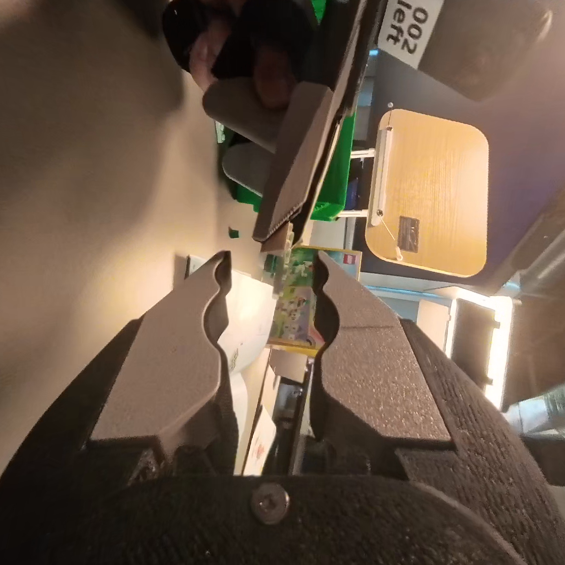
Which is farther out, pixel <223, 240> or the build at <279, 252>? pixel <223, 240>
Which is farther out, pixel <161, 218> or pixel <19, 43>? pixel <161, 218>
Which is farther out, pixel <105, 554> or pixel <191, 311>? pixel <191, 311>
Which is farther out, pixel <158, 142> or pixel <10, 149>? pixel <158, 142>
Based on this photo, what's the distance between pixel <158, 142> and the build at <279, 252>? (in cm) 12.7
